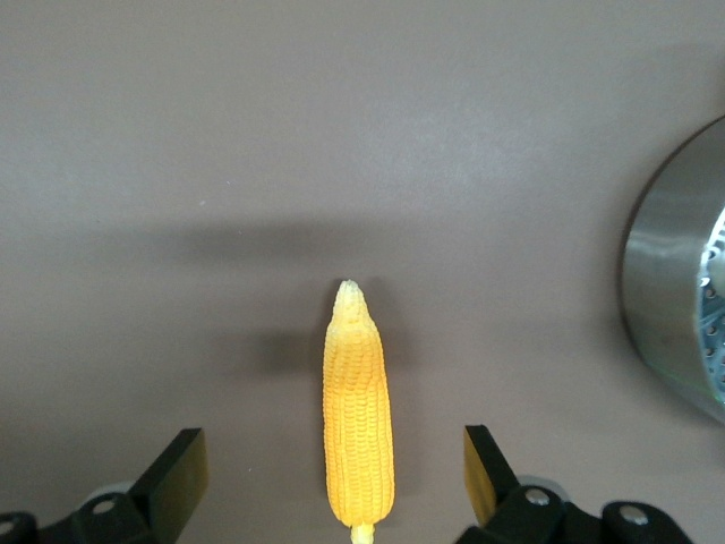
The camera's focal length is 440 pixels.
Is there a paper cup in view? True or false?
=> False.
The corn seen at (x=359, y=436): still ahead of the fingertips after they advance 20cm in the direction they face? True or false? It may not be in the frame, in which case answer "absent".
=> False.
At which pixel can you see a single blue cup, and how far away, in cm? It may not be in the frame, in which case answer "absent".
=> absent
